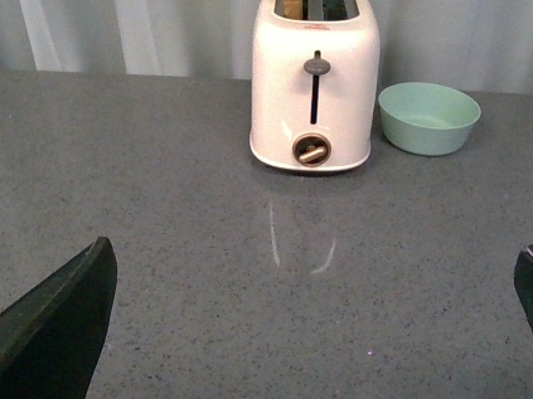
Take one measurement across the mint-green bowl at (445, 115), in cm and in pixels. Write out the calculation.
Physical size: about 11.3 cm
Opposite edges: (382, 116), (475, 123)
Size in the image = sqrt((475 - 382)^2 + (123 - 116)^2) = 93 px
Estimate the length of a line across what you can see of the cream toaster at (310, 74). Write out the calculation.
Physical size: about 12.3 cm
Opposite edges: (252, 73), (375, 77)
Size in the image = sqrt((375 - 252)^2 + (77 - 73)^2) = 123 px
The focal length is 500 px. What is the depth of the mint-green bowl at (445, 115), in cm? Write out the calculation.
Depth = focal length * physical size / size in the image = 500 * 11.3 / 93 = 60.8 cm
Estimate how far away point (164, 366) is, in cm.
35.3
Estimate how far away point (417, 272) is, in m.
0.434
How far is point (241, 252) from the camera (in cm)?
45.3
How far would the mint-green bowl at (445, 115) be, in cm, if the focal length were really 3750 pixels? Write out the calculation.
Depth = focal length * physical size / size in the image = 3750 * 11.3 / 93 = 455.6 cm
